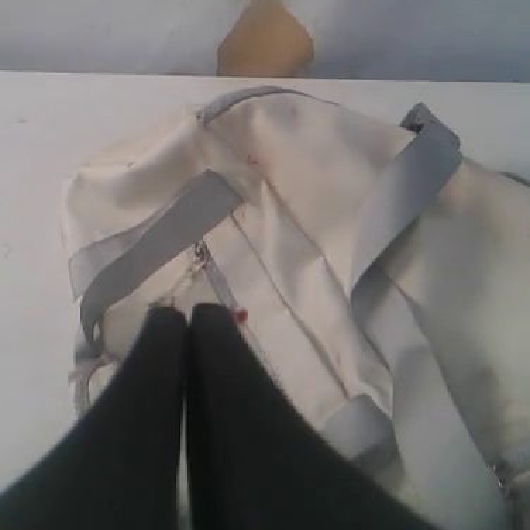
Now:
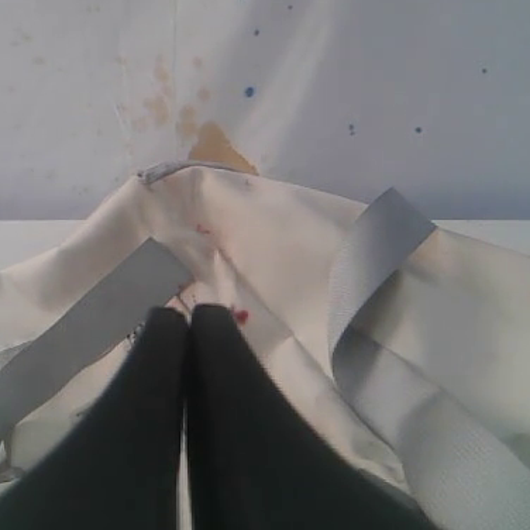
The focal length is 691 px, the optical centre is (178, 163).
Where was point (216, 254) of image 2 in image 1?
[263, 183]
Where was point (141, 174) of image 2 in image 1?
[200, 114]
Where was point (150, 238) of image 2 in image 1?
[207, 169]
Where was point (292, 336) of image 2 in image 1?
[322, 255]
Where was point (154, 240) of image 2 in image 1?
[211, 170]
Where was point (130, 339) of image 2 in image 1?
[193, 248]
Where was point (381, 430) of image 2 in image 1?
[383, 353]
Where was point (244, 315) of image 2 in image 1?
[284, 237]
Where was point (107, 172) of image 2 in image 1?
[164, 29]
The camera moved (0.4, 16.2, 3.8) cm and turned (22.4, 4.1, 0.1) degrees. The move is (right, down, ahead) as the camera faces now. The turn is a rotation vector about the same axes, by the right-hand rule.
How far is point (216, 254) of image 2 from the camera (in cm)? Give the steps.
Same point in image 1: (263, 183)
Lens distortion: small
With the camera's turn undone = (263, 183) rotated by (-22.4, -4.1, -0.1) degrees = (218, 470)
Disparity in y = 470 − 254 = 216 px
Pixels from centre = 470 − 163 = 307 px
Depth = (focal length × move down − pixels from centre × move ahead) ÷ disparity = (691 × 16.2 − 307 × 3.8) ÷ 216 = (11194.2 − 1166.6) ÷ 216 = 10027.6 ÷ 216 = 46.4 cm
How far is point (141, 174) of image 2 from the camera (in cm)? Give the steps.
Same point in image 1: (200, 114)
Lens distortion: small
With the camera's turn undone = (200, 114) rotated by (-22.4, -4.1, -0.1) degrees = (150, 392)
Disparity in y = 392 − 174 = 218 px
Pixels from centre = 392 − 163 = 229 px
Depth = (focal length × move down − pixels from centre × move ahead) ÷ disparity = (691 × 16.2 − 229 × 3.8) ÷ 218 = (11194.2 − 870.2) ÷ 218 = 10324 ÷ 218 = 47.4 cm
